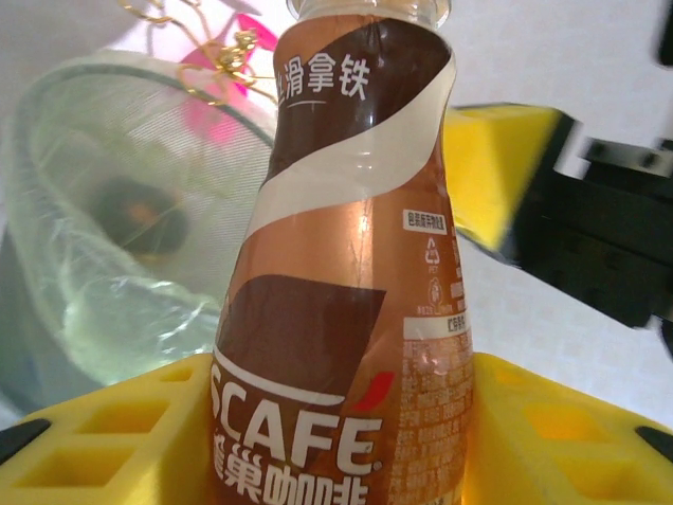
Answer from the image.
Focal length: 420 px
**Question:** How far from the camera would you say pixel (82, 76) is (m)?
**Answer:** 0.316 metres

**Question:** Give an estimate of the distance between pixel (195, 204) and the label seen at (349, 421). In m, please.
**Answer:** 0.474 metres

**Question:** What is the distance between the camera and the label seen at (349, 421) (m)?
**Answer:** 0.064 metres

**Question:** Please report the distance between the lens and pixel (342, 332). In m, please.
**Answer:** 0.066 metres

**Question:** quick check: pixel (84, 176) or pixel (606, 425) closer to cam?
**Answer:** Pixel (606, 425)

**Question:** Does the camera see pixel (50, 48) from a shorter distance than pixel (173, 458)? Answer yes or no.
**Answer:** No

